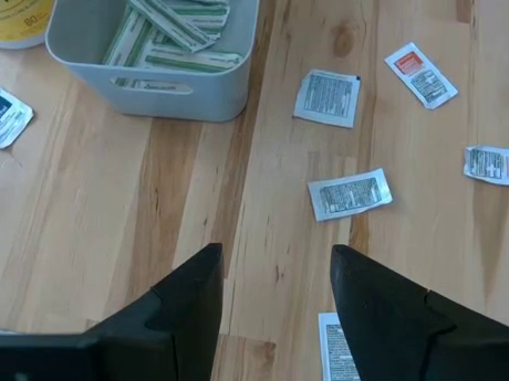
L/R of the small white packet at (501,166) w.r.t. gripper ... right
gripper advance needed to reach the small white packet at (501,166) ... 18 cm
